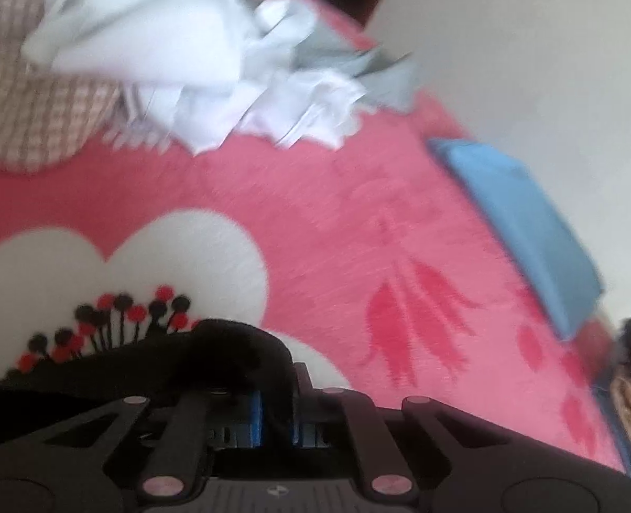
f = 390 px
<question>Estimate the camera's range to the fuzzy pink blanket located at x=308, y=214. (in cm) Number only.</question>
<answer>30.6</answer>
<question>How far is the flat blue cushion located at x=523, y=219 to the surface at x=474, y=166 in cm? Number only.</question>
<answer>9.9</answer>
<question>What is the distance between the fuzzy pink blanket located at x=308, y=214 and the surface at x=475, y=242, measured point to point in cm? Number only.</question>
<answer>21.5</answer>
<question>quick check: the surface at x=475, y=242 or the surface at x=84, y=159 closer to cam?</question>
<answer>surface at x=84, y=159</answer>
